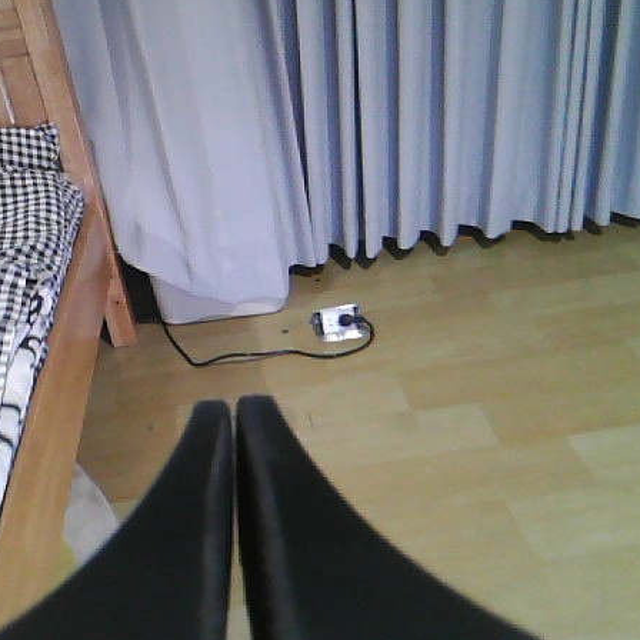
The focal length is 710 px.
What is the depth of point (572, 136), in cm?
179.5
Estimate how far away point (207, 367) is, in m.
1.679
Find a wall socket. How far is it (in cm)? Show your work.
Location: (326, 319)
Edges: (336, 305), (341, 341)
Apparent size = √((341 - 336)² + (341 - 305)²) = 36 px
Physical size ≈ 9.3 cm
Depth = focal length · physical size / apparent size = 710 · 9.3 / 36 = 183.4 cm
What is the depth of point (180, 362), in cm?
171.1
